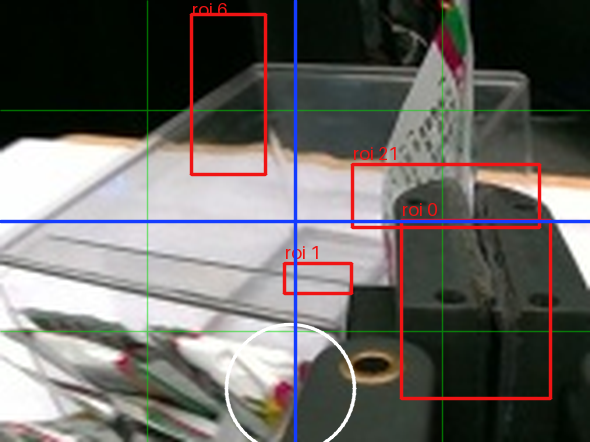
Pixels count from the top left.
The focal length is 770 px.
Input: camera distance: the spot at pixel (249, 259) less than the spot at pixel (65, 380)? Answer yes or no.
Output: no
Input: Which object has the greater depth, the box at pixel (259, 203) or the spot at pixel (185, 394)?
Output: the box at pixel (259, 203)
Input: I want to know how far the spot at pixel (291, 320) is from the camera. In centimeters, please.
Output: 22.8 cm
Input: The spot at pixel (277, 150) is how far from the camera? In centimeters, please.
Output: 44.9 cm
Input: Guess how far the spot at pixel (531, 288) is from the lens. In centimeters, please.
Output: 8.0 cm
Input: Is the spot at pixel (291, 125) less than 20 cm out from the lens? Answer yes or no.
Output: no
